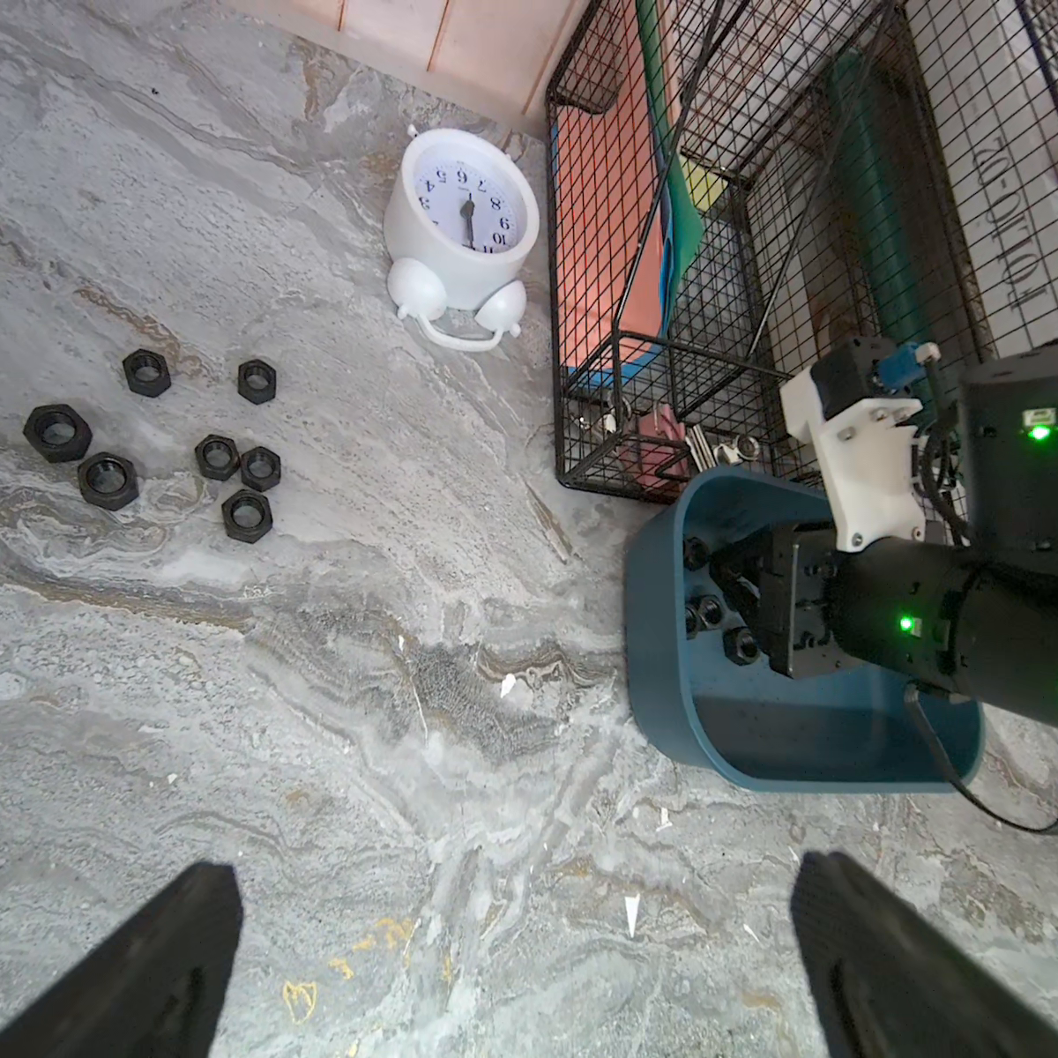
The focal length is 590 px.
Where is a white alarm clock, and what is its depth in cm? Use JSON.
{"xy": [458, 211], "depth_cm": 34.8}
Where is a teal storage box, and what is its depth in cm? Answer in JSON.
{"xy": [817, 736], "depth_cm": 39.3}
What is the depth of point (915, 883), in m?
0.399
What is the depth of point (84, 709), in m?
0.239
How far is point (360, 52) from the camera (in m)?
0.406
